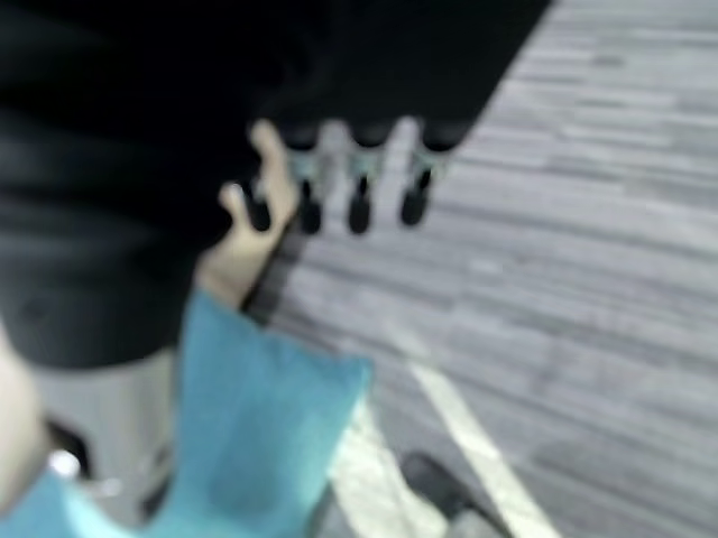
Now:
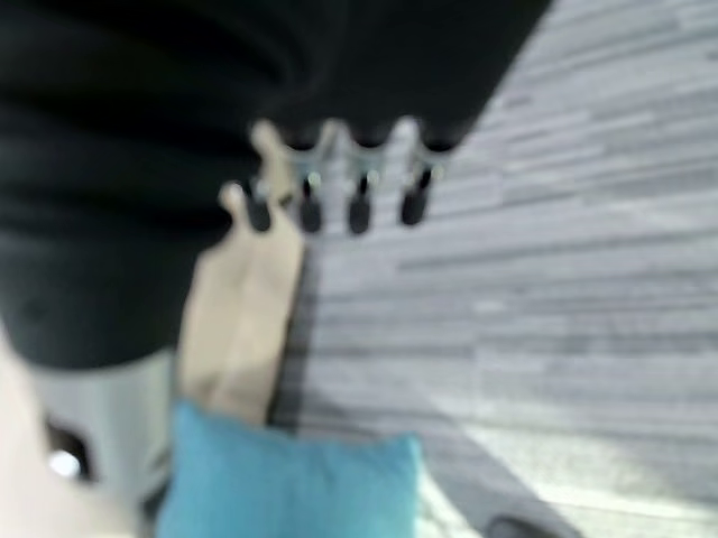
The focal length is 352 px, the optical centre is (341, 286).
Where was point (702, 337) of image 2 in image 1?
[676, 356]
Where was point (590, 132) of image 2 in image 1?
[663, 119]
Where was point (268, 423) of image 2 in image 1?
[242, 310]
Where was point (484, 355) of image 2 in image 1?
[460, 311]
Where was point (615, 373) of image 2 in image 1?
[576, 362]
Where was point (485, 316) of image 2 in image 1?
[476, 274]
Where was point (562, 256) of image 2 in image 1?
[577, 238]
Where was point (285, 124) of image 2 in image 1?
on the gripper
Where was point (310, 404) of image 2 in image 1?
[284, 307]
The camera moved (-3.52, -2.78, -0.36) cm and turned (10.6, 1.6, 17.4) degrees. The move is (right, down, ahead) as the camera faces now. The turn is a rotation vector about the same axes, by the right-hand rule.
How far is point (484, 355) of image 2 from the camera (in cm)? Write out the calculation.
Match in image 1: (460, 311)
Lens distortion: small
Without the rotation = (460, 311) rotated by (-10.6, -1.6, -17.4) degrees = (464, 340)
Disparity in x = 464 − 484 = -20 px
Pixels from centre = 464 − 341 = 123 px
Depth = (focal length × move right − pixels from centre × move ahead) / disparity = (352 × (-3.52) − 123 × (-0.36)) / (-20) = (-1239.04 − (-44.28)) / (-20) = -1194.76 / (-20) = 59.7 cm
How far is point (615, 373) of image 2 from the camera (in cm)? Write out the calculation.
Match in image 1: (576, 362)
Lens distortion: small
Without the rotation = (576, 362) rotated by (-10.6, -1.6, -17.4) degrees = (593, 354)
Disparity in x = 593 − 615 = -22 px
Pixels from centre = 593 − 341 = 252 px
Depth = (focal length × move right − pixels from centre × move ahead) / disparity = (352 × (-3.52) − 252 × (-0.36)) / (-22) = (-1239.04 − (-90.72)) / (-22) = -1148.32 / (-22) = 52.2 cm
